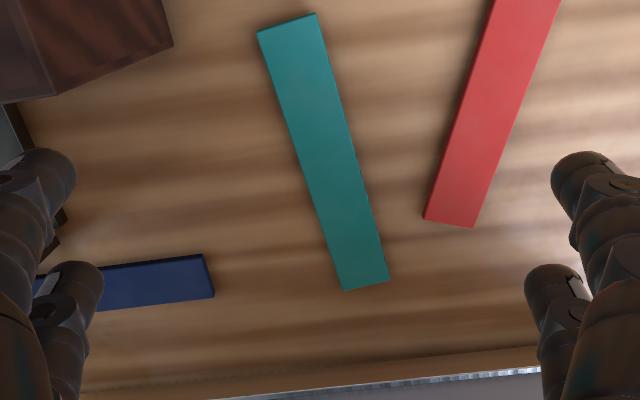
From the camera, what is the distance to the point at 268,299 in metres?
0.481

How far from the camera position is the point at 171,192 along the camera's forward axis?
16.90 inches

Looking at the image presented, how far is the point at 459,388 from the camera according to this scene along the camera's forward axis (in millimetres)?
475

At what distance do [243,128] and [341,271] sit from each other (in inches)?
6.64

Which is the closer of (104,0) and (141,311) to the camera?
(104,0)

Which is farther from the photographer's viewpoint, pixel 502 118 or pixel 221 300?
pixel 221 300

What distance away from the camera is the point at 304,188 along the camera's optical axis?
0.425 meters

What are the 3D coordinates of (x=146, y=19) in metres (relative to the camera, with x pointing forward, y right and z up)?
(0.322, -0.123, 0.128)

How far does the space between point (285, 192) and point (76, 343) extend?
1.041 feet

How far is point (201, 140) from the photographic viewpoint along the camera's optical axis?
0.407 meters

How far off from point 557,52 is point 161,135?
13.43 inches

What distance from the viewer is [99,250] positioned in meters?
0.458

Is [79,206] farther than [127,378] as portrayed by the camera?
No

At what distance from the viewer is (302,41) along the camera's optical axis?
360mm

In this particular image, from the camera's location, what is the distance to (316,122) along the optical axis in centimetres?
38.8

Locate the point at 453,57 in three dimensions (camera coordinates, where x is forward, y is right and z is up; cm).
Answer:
(37.3, 10.9, 11.6)

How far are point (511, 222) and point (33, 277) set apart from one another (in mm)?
423

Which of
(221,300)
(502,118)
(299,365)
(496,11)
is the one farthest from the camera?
(299,365)

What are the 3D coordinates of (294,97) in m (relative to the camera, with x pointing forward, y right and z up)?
(0.379, -0.021, 0.085)

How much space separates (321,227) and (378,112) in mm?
119

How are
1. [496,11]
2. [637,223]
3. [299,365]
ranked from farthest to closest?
[299,365], [496,11], [637,223]

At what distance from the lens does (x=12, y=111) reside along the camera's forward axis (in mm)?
388

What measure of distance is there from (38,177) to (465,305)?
0.449 metres
